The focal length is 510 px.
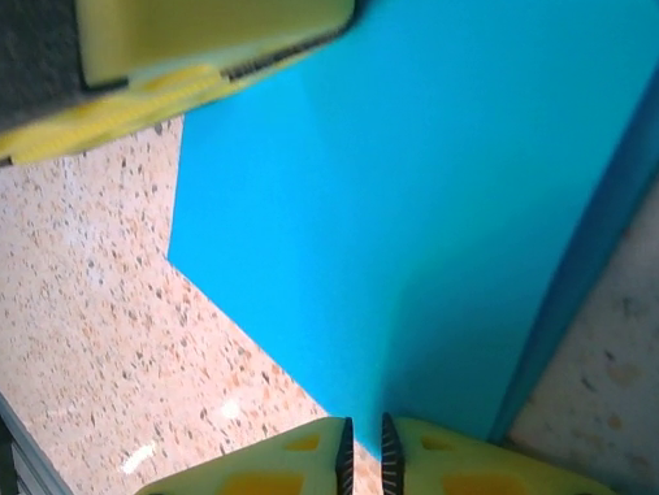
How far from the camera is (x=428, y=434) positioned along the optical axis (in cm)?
7.9

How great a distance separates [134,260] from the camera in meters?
0.154

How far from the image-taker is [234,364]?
0.415 ft

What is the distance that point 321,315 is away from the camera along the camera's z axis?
0.099 metres

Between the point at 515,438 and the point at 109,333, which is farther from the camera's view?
the point at 109,333

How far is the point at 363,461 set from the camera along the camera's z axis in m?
0.100

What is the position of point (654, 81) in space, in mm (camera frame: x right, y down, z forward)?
(35, -18, 53)

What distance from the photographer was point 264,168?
0.102 metres

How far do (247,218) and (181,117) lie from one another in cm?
3.2

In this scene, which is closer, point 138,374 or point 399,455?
point 399,455

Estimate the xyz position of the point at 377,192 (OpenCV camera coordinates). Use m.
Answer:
(0.008, -0.009, 0.083)

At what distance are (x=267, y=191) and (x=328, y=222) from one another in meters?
0.017

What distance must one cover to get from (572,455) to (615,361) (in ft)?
0.054

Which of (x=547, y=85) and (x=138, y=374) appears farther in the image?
(x=138, y=374)

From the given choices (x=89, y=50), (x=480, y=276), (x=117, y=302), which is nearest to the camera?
(x=89, y=50)

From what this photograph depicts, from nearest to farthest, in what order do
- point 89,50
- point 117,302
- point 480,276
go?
1. point 89,50
2. point 480,276
3. point 117,302

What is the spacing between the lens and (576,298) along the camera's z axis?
64 millimetres

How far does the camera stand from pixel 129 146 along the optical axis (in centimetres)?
14.3

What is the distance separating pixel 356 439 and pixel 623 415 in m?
0.051

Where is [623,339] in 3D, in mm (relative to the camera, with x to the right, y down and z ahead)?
(37, 12, 62)

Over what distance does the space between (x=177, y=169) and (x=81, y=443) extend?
0.161 m

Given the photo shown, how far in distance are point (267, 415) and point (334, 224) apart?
0.055 metres

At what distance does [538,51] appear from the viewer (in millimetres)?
60
